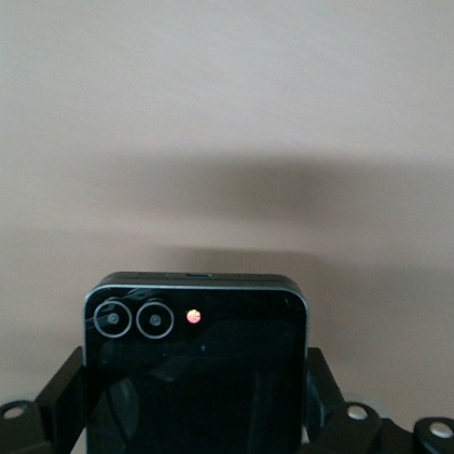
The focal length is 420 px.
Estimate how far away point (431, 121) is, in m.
0.193
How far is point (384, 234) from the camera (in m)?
0.207
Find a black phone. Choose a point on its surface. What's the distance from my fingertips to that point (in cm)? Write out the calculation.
Where the fingertips would meet: pixel (198, 363), depth ≈ 16.4 cm
Black phone: pixel (195, 356), depth ≈ 13.2 cm
Forward = object depth - fingertip depth = 13.2 - 16.4 = -3.2 cm
Right of the fingertips ≈ 0.1 cm
Down from the fingertips ≈ -1.5 cm
Distance = √(forward² + right² + down²) = √((-3.2)² + 0.1² + (-1.5)²) = 3.5 cm
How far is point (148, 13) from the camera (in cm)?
19.8
